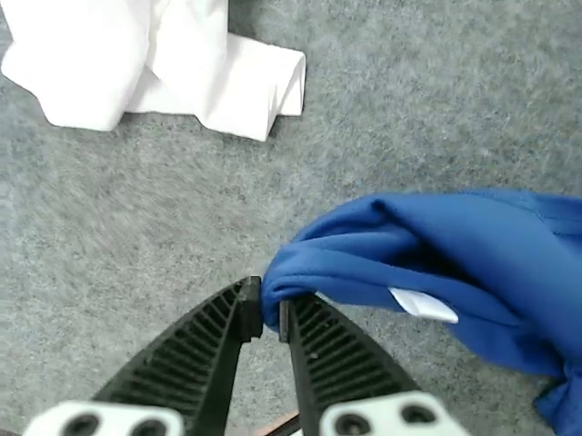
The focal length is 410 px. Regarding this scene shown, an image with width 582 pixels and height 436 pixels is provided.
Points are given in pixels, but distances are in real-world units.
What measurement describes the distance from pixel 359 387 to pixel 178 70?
0.505 feet

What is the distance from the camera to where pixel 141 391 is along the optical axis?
0.082 metres

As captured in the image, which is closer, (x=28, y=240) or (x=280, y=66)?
(x=280, y=66)

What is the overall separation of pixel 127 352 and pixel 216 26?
181mm

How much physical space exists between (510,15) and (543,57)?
2.5cm

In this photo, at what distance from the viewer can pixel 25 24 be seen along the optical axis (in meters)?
0.179

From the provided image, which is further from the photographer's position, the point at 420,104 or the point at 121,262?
the point at 121,262

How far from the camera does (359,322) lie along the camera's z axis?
8.77 inches

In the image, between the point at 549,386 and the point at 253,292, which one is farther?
the point at 549,386

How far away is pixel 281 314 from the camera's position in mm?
122

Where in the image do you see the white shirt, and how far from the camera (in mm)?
(155, 64), 187 mm

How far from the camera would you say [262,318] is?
0.125 metres

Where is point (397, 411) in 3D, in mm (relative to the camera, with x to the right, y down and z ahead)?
(21, 35, 73)

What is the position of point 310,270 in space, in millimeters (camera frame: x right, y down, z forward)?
(9, 17, 128)

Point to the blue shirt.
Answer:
(436, 255)

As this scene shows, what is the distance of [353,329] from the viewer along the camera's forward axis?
4.04 inches

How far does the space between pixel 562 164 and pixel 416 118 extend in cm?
7.3

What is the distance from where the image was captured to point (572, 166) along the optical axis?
0.199 metres

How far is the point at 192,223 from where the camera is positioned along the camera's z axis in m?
0.219
